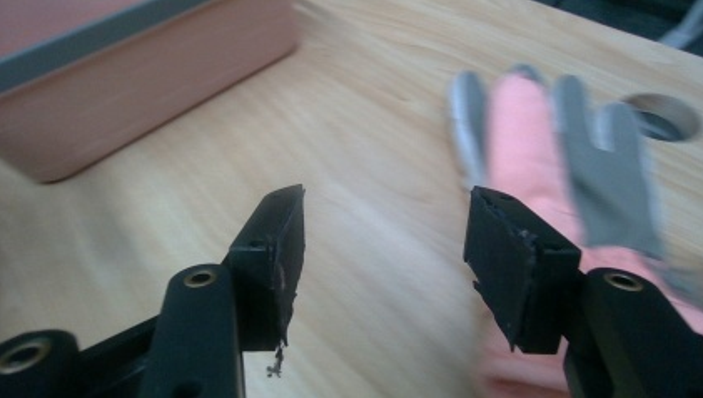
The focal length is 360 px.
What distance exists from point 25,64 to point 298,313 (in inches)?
8.08

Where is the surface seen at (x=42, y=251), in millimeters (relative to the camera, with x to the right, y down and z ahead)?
(-196, 33, 227)

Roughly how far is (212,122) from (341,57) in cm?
12.5

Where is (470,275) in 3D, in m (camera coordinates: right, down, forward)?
(0.064, 0.041, 0.195)

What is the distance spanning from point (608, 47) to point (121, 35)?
1.199 feet

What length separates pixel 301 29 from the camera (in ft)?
1.16

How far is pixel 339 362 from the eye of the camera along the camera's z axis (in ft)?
0.57

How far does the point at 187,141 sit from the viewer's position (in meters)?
0.28

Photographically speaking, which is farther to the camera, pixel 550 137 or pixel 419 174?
pixel 419 174

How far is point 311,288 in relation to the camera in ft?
0.65

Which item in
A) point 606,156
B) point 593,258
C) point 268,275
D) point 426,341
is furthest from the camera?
point 606,156

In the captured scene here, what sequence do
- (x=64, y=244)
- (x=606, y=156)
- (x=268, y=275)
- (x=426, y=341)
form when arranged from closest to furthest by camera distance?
(x=268, y=275) → (x=426, y=341) → (x=606, y=156) → (x=64, y=244)

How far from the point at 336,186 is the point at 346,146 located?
36mm

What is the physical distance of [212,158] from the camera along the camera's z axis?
263 mm

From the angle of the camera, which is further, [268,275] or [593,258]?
[593,258]

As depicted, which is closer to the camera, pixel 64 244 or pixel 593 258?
pixel 593 258

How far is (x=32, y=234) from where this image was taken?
0.775 feet

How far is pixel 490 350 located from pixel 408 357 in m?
0.05

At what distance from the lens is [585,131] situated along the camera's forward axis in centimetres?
21.1

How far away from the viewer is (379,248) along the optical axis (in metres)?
0.21

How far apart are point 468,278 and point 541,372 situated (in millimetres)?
76

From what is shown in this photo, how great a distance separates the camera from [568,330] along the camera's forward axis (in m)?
0.07

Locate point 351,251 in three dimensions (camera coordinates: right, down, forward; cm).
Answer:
(0.0, 3.0, 21.0)
